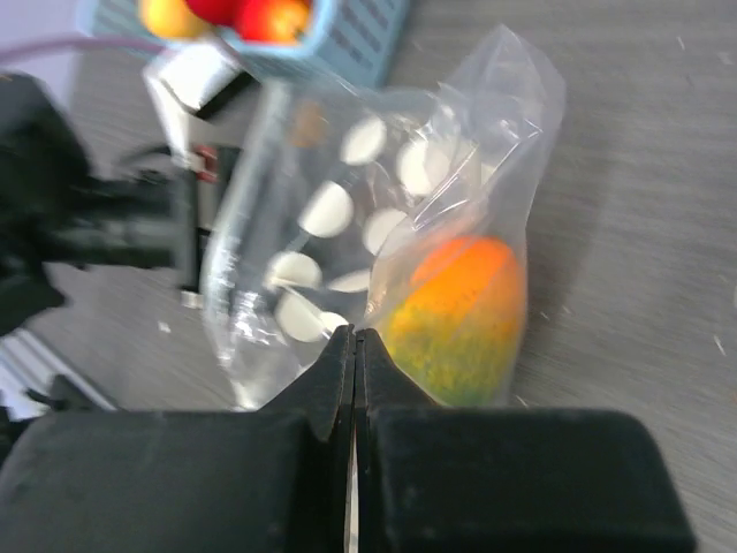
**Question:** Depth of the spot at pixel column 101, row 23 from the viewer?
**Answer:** The spot at pixel column 101, row 23 is at a depth of 40.3 centimeters.

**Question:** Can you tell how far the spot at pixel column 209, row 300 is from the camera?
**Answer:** Measured from the camera, the spot at pixel column 209, row 300 is 26.2 centimeters away.

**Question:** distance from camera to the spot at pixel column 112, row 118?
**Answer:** Looking through the camera, the spot at pixel column 112, row 118 is about 52.4 centimeters away.

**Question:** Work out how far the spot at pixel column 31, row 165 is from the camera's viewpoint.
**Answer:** The spot at pixel column 31, row 165 is at a depth of 23.1 centimeters.

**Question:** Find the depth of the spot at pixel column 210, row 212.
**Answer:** The spot at pixel column 210, row 212 has a depth from the camera of 26.4 centimeters.

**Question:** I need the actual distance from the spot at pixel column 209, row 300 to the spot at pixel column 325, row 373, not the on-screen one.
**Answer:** The 3D distance between the spot at pixel column 209, row 300 and the spot at pixel column 325, row 373 comes to 18.1 centimeters.

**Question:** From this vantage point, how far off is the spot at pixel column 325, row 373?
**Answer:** In camera coordinates, the spot at pixel column 325, row 373 has a depth of 10.1 centimeters.

